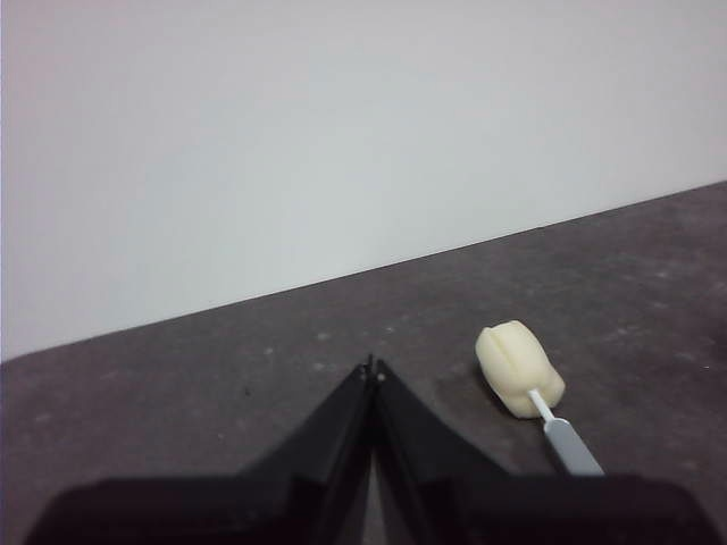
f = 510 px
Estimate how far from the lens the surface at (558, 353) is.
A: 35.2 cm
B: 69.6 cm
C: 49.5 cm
C
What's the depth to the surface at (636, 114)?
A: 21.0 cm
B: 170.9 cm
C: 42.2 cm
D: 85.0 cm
D
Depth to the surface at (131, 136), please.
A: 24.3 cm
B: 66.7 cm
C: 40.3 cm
B
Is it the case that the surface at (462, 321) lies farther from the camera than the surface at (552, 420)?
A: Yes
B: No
A
